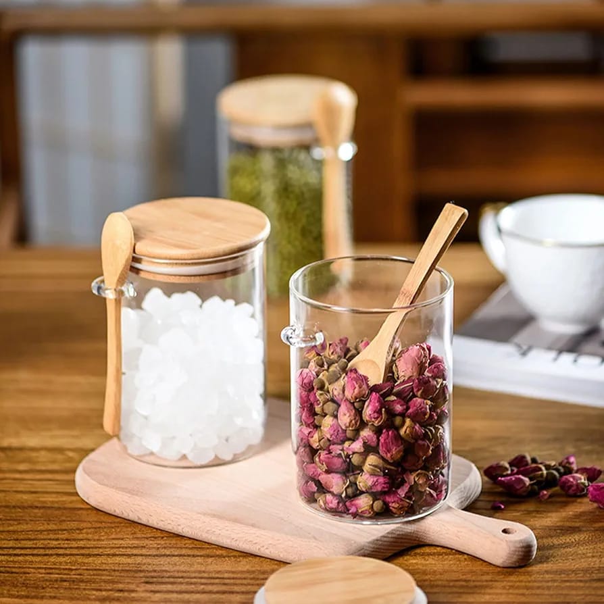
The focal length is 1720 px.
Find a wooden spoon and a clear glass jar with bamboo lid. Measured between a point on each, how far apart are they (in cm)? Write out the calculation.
Wooden spoon: at (115, 279), depth ~ 92.6 cm
Clear glass jar with bamboo lid: at (185, 330), depth ~ 93.9 cm
Offset in the image plane ~ 4.6 cm
Depth offset = 93.9 - 92.6 = 1.3 cm
Straight-line distance = sqrt(offset in the image plane**2 + depth offset**2) = sqrt(4.6**2 + 1.3**2) = 4.8 cm
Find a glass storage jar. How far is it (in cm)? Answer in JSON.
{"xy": [359, 414], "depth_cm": 85.8}
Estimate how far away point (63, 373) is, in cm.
109.9
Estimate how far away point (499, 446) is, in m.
0.986
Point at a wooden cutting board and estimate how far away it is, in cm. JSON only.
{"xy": [278, 509], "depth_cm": 90.0}
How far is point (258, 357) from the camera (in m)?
0.960
